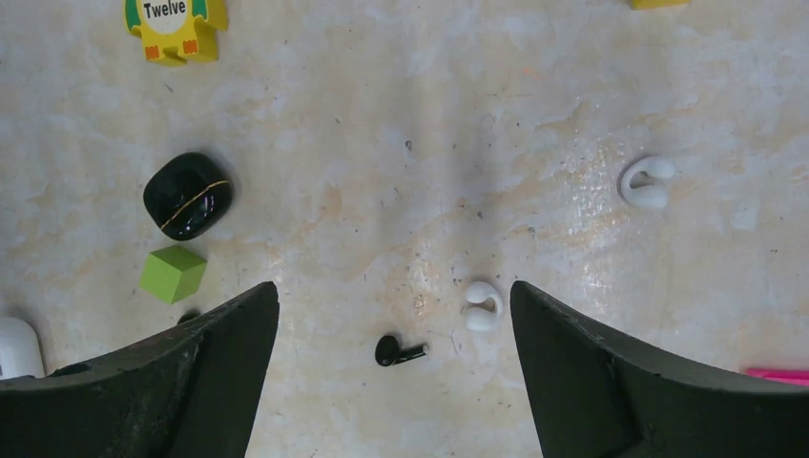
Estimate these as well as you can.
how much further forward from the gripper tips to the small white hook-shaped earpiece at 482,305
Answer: 4.3 centimetres.
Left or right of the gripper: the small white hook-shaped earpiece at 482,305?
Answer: Right.
